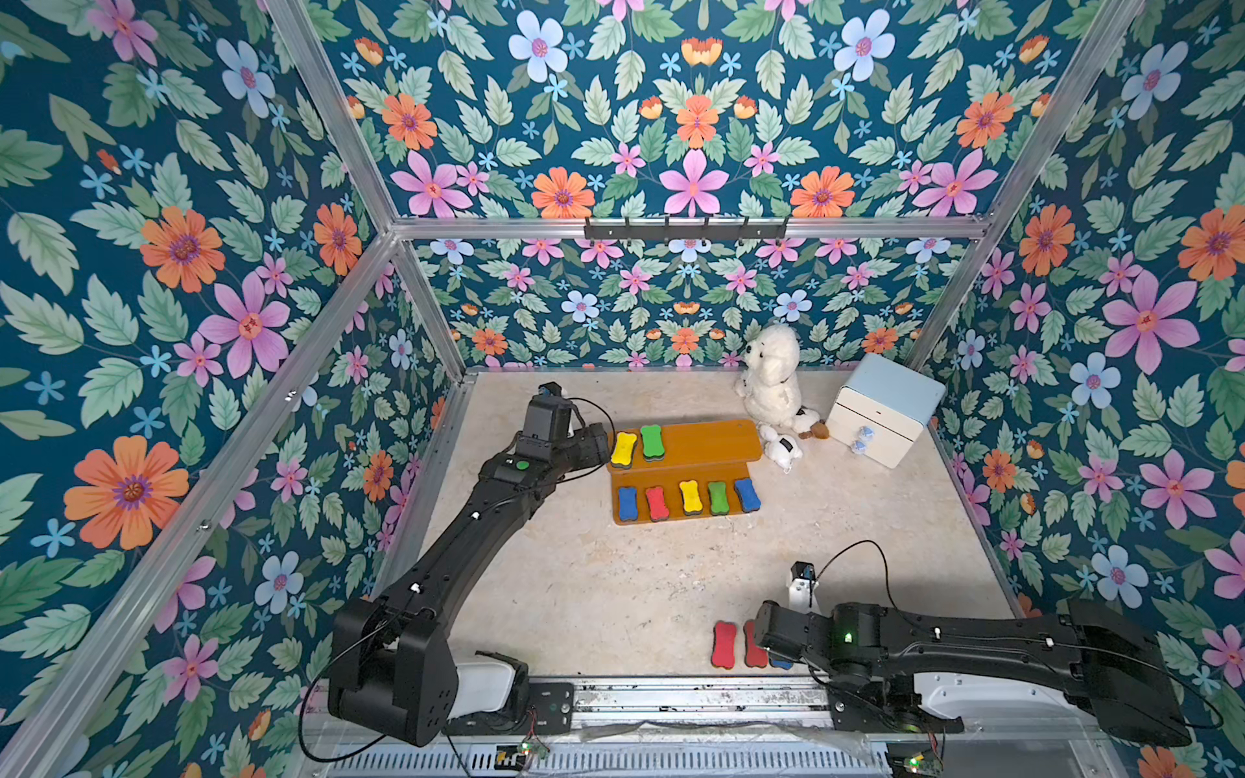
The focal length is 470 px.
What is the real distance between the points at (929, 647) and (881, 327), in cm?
84.2
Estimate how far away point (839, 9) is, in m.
0.697
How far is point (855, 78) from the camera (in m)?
0.767
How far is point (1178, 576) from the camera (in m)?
0.634
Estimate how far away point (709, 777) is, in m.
0.698
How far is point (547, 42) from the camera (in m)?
0.726
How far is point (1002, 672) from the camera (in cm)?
47.9
